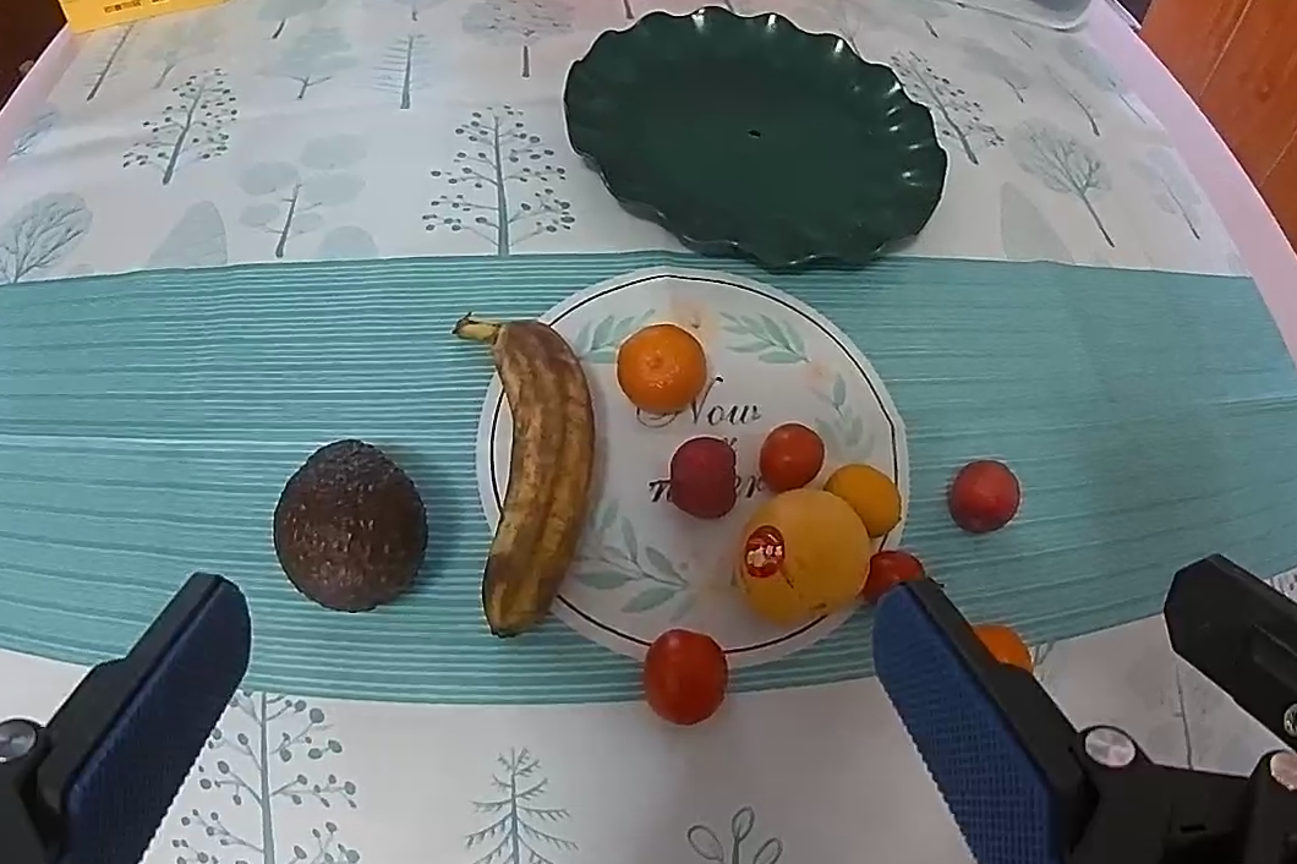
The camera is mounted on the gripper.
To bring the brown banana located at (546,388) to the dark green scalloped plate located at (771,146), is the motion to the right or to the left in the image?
Right.
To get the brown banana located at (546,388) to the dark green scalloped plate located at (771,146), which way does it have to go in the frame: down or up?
Up.
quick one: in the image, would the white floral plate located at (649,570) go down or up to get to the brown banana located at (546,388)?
Up.
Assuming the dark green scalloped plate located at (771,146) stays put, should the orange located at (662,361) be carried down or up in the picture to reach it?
Up.
